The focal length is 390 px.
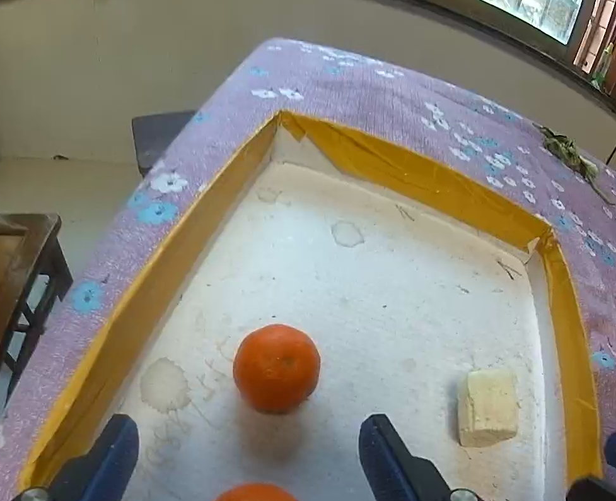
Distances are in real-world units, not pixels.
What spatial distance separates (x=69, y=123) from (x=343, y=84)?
139.4cm

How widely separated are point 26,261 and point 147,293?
0.53m

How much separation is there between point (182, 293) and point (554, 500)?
228 mm

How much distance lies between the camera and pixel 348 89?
43.4cm

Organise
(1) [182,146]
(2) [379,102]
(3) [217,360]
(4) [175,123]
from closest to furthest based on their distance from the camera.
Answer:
1. (3) [217,360]
2. (1) [182,146]
3. (2) [379,102]
4. (4) [175,123]

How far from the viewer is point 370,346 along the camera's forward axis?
191mm

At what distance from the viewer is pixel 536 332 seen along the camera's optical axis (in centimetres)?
23.4

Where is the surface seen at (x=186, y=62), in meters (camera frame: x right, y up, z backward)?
(-0.384, 0.666, -1.186)

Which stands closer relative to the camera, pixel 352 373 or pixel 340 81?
pixel 352 373

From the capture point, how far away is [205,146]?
0.29 meters

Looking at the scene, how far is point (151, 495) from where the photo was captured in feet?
0.38

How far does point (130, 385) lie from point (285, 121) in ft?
0.66

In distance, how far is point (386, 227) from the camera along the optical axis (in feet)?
0.86

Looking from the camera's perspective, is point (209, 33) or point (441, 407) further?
point (209, 33)

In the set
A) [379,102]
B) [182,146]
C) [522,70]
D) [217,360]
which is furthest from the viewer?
[522,70]

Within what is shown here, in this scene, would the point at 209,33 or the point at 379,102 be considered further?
the point at 209,33

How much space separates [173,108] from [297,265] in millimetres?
1309

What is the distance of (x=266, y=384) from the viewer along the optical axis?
0.453 feet

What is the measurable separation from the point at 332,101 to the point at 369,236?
0.22 m

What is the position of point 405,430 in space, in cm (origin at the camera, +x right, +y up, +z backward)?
(4.8, -8.1, -16.3)

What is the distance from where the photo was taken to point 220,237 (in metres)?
0.22

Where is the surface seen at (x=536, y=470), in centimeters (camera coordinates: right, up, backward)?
(13.3, -11.1, -16.2)

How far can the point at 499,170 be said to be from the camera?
1.324ft
